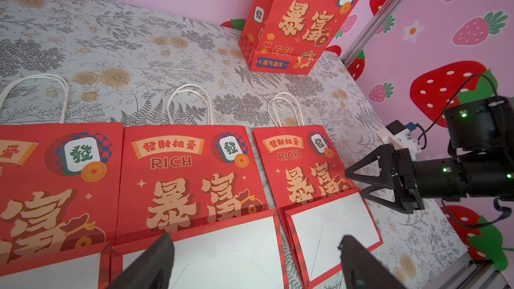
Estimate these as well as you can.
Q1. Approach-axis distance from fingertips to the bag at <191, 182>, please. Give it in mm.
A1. 171

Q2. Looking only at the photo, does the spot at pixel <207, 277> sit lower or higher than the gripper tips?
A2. Lower

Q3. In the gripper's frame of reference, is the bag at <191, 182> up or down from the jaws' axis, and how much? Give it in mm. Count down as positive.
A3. 111

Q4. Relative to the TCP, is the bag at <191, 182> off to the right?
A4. No

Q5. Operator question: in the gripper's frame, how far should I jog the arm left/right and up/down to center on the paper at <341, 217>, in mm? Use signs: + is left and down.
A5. (-150, 213)

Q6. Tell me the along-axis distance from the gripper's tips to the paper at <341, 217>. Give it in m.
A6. 0.197

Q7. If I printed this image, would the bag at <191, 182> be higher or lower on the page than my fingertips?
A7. Higher

